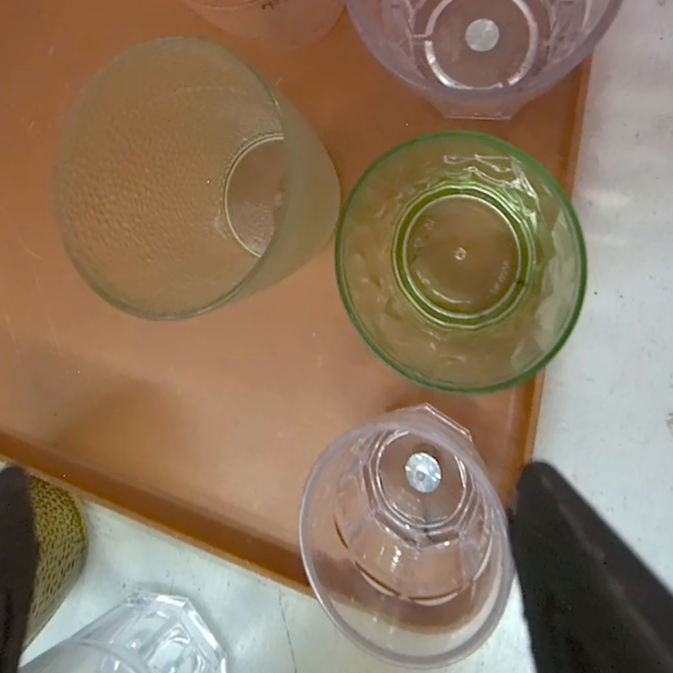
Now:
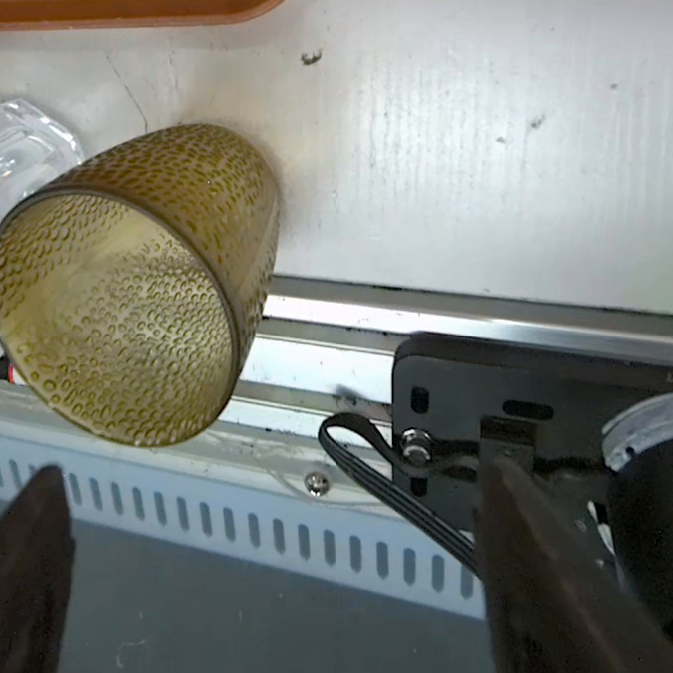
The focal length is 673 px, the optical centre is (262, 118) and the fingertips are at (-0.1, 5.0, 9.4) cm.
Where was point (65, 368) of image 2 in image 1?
out of view
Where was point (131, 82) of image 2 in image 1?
[293, 629]
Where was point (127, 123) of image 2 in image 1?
[279, 666]
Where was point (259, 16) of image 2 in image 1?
[426, 633]
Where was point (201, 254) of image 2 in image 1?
out of view
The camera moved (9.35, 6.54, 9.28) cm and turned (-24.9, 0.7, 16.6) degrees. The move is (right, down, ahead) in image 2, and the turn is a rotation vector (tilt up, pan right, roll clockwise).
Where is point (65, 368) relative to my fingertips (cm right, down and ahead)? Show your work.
Match in image 1: out of view, so can't triangulate
Depth by eye: about 19.1 cm
Right of the camera: about -5.6 cm
Down from the camera: about 6.7 cm
From the fingertips = (right, down, depth) - fingertips = (-5.6, 6.7, 19.1) - (-0.1, 5.0, 9.4) = (-5.5, 1.7, 9.7) cm
Is that point where the fingertips would close? no
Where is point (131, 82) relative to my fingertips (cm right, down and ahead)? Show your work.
Match in image 1: (293, 629)
Lens distortion: small
With the camera's turn undone = (293, 629) rotated by (24.9, -0.7, -16.6) degrees = (361, 246)
Shift in x = 361 - 131 = 230 px
Pixels from centre = 361 - 262 = 99 px
Depth = (focal length * move right - pixels from centre * move ahead) / shift = (673 * 9.35 - 99 * 9.28) / 230 = (6292.55 - 918.72) / 230 = 5373.83 / 230 = 23.4 cm
Right of the camera = (x - centre x) * depth / focal length = (131 - 262) * 23.4 / 673 = -4.6 cm
Down from the camera = (y - centre y) * depth / focal length = (82 - 118) * 23.4 / 673 = -1.3 cm
From the fingertips = (right, down, depth) - fingertips = (-4.6, -1.3, 23.4) - (-0.1, 5.0, 9.4) = (-4.5, -6.3, 14.0) cm
Is that point where the fingertips would close? no
